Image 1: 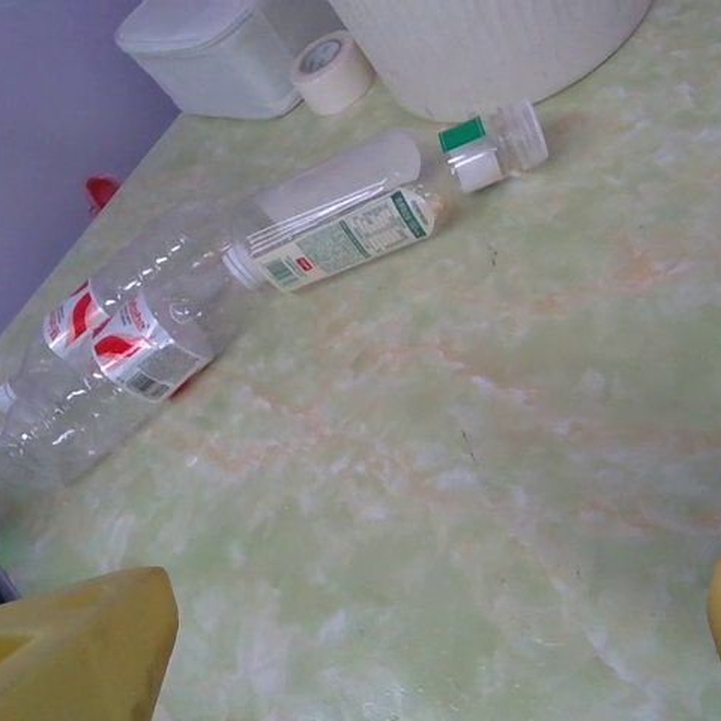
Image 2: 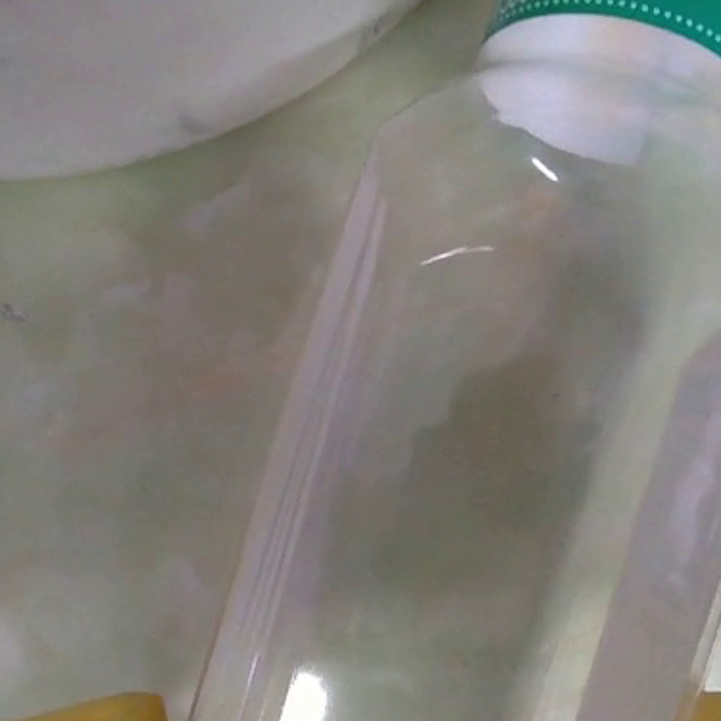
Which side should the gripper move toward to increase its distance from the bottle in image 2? left
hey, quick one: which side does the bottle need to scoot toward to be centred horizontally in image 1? right
